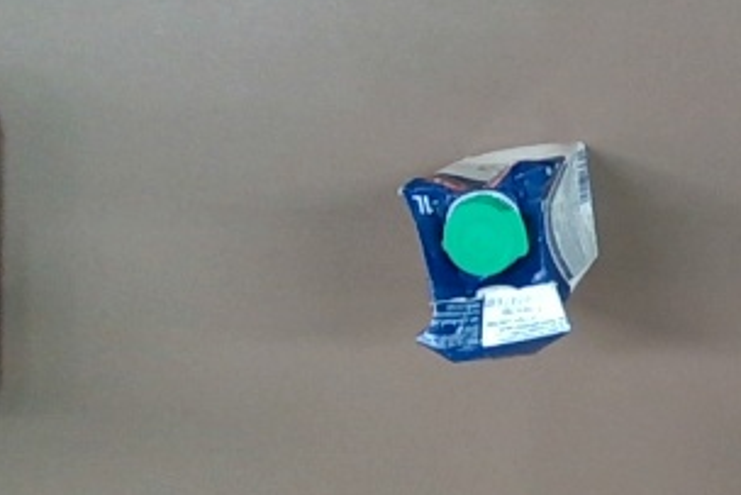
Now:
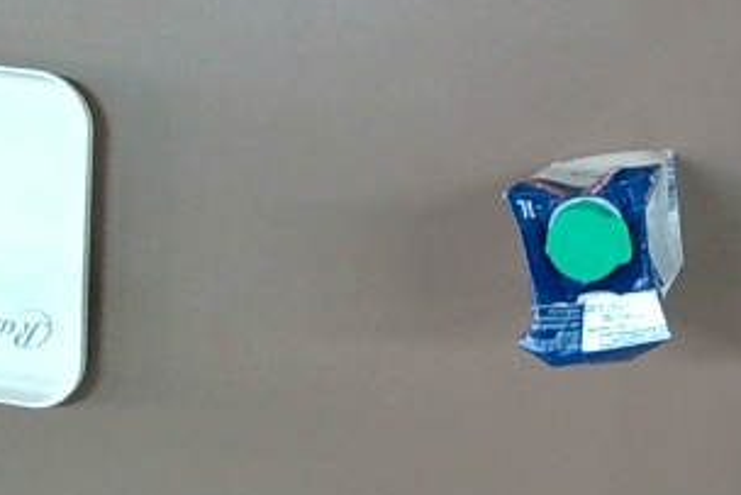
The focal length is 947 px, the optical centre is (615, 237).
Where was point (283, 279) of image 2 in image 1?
[192, 282]
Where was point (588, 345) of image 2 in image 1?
[488, 339]
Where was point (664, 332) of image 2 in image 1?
[563, 325]
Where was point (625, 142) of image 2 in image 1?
[537, 135]
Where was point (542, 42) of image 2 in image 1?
[450, 36]
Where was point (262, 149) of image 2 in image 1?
[165, 150]
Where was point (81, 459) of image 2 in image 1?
out of view
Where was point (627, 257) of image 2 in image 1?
[524, 250]
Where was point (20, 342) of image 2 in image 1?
out of view
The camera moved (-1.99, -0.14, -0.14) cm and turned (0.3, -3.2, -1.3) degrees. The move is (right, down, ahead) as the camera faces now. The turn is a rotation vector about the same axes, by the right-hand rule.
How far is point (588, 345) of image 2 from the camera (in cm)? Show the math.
In image 1: (488, 339)
Lens distortion: small
With the camera's turn undone = (488, 339) rotated by (-0.3, 3.2, 1.3) degrees = (539, 341)
Parallax in x = 539 - 588 = -49 px
Pixels from centre = 539 - 615 = -76 px
Depth = (focal length · move right - pixels from centre · move ahead) / parallax = (947 · (-1.99) - (-76) · (-0.14)) / (-49) = (-1884.53 - 10.64) / (-49) = -1895.17 / (-49) = 38.7 cm
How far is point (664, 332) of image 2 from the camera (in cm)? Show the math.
In image 1: (563, 325)
Lens distortion: small
With the camera's turn undone = (563, 325) rotated by (-0.3, 3.2, 1.3) degrees = (614, 329)
Parallax in x = 614 - 664 = -50 px
Pixels from centre = 614 - 615 = -1 px
Depth = (focal length · move right - pixels from centre · move ahead) / parallax = (947 · (-1.99) - (-1) · (-0.14)) / (-50) = (-1884.53 - 0.14) / (-50) = -1884.67 / (-50) = 37.7 cm
